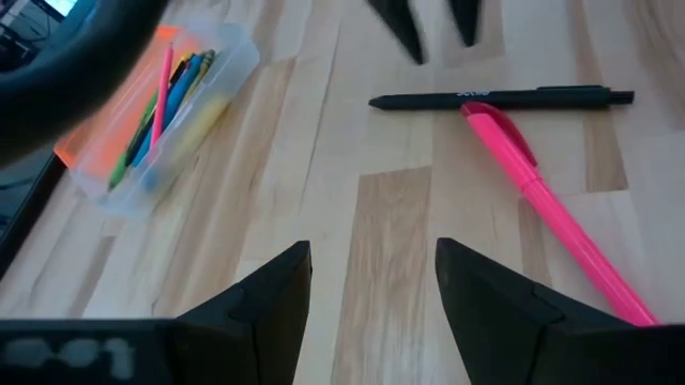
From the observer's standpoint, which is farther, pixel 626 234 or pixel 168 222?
pixel 168 222

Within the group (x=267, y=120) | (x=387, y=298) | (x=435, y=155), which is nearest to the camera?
(x=387, y=298)

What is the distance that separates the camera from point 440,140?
0.207m

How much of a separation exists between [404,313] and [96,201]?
1.009ft

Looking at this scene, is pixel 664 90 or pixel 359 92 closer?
pixel 664 90

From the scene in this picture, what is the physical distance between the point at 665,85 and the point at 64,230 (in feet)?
1.799

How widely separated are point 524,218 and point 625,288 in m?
0.046

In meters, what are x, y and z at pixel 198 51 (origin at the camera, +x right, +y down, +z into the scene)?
(-0.169, -0.167, 0.399)

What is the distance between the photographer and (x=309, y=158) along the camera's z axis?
256mm

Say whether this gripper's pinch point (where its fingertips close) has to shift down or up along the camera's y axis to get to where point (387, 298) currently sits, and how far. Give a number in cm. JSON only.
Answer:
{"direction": "down", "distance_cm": 3.4}

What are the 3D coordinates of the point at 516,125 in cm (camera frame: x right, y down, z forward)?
(9.3, -3.9, 18.8)

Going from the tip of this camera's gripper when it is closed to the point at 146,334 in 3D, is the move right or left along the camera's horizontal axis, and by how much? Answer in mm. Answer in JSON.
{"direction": "left", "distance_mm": 30}

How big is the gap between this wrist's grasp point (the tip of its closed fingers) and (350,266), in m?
0.091

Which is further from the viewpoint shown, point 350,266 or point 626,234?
point 350,266

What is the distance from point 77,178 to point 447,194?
0.386m

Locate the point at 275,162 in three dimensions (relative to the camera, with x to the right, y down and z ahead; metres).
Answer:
(-0.054, -0.027, 0.273)

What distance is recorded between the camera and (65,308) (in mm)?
327

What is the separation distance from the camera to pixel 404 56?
25.7 cm

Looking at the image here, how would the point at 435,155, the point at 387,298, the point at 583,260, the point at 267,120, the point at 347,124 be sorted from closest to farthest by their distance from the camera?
the point at 583,260, the point at 387,298, the point at 435,155, the point at 347,124, the point at 267,120

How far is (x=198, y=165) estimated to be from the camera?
326 mm

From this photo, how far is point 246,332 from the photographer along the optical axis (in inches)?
2.19

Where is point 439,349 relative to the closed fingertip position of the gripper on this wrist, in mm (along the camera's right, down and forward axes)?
(33, 50, 47)

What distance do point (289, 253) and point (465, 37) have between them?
156 mm

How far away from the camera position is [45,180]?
1.576 feet

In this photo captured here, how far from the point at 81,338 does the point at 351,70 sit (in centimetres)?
27.3

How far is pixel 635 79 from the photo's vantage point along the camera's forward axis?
0.551 feet

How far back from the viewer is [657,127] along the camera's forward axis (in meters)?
0.154
